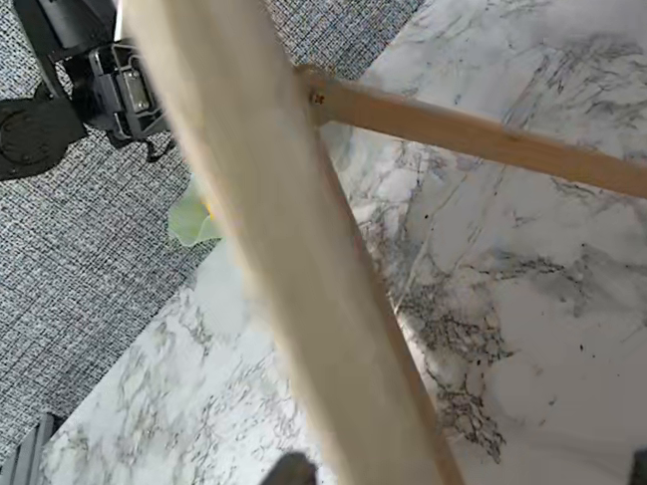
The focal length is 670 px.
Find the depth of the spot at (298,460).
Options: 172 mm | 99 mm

99 mm

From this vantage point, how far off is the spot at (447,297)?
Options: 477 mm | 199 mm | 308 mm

477 mm

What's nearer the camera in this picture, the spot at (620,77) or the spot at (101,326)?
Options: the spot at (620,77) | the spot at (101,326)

the spot at (620,77)

